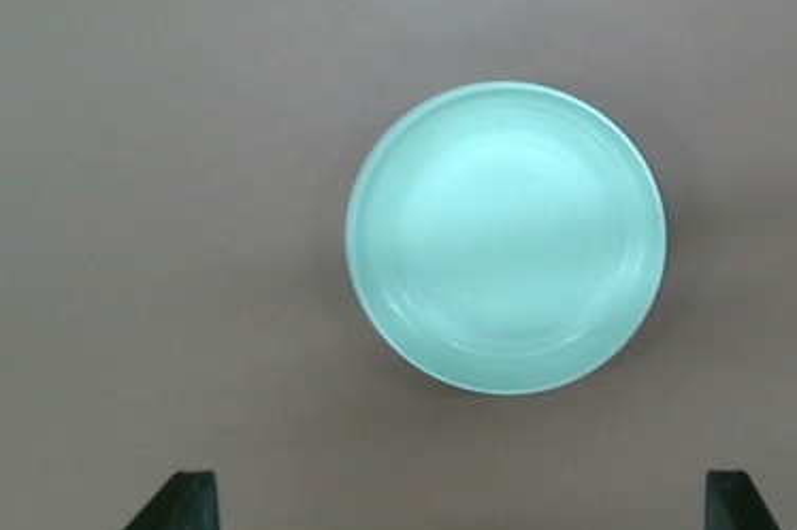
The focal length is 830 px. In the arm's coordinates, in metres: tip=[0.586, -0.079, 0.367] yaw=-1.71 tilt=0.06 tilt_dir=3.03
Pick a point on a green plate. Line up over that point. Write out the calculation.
Green plate: pixel (506, 220)
Where the gripper would land: (499, 190)
Gap right in the image ≈ 0.005 m
Gap up in the image ≈ -0.019 m
Image right, in the arm's axes = (cos(yaw), sin(yaw)) = (cos(-1.71), sin(-1.71)) = (-0.139, -0.990)
Image up, in the arm's axes = (-sin(yaw), cos(yaw)) = (0.990, -0.139)
Move = gap right * image right + gap up * image up = 0.005 * (-0.139, -0.990) + (-0.019) * (0.990, -0.139) = (-0.020, -0.002) m
Target = tip + move = (0.586, -0.079) + (-0.020, -0.002) = (0.566, -0.081) m
Length of the move = sqrt((-0.020)^2 + (-0.002)^2) = 0.02010 m
Lined up to begin with (within 0.02 m)? 0.02010 >= 0.02, so no
